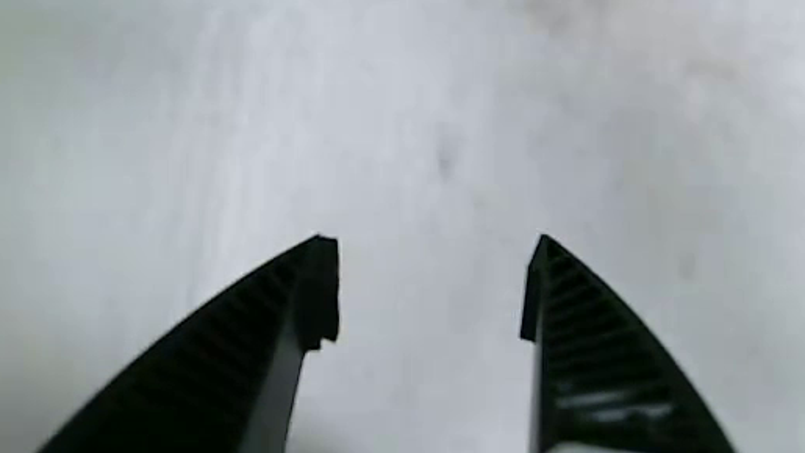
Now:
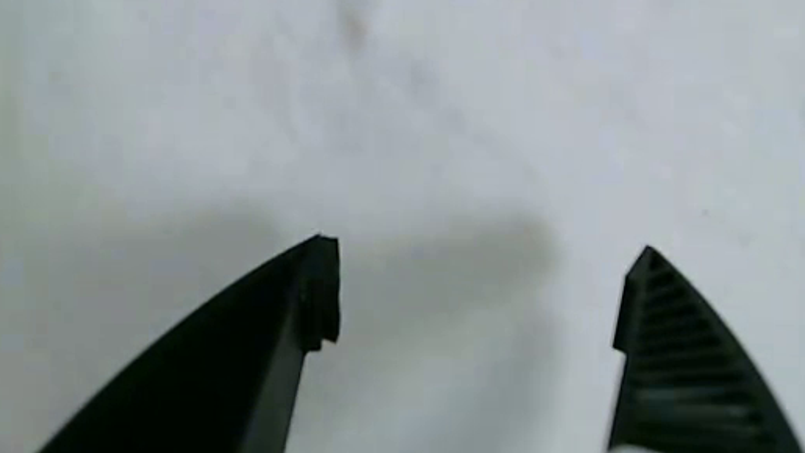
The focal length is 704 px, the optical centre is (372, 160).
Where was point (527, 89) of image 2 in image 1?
[533, 224]
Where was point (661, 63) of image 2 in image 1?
[609, 220]
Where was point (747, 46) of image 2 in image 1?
[658, 217]
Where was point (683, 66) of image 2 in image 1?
[621, 224]
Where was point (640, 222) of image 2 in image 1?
hidden
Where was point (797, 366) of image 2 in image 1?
hidden
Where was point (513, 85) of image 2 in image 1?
[525, 220]
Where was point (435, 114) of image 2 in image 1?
[479, 230]
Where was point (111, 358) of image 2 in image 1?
hidden
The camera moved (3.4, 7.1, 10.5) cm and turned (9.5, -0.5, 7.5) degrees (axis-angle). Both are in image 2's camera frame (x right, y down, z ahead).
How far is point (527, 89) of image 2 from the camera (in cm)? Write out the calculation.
Match in image 1: (533, 224)
Lens distortion: small
With the camera's turn undone = (533, 224) rotated by (-9.5, 0.5, -7.5) degrees = (559, 322)
Parallax in y = 322 - 89 = 233 px
Pixels from centre = 322 - 160 = 162 px
Depth = (focal length * move down - pixels from centre * move ahead) / parallax = (704 * 7.1 - 162 * 10.5) / 233 = (4998.4 - 1701) / 233 = 3297.4 / 233 = 14.2 cm
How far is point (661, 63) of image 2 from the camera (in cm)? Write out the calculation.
Match in image 1: (609, 220)
Lens distortion: small
With the camera's turn undone = (609, 220) rotated by (-9.5, 0.5, -7.5) degrees = (636, 307)
Parallax in y = 307 - 63 = 244 px
Pixels from centre = 307 - 160 = 147 px
Depth = (focal length * move down - pixels from centre * move ahead) / parallax = (704 * 7.1 - 147 * 10.5) / 244 = (4998.4 - 1543.5) / 244 = 3454.9 / 244 = 14.2 cm
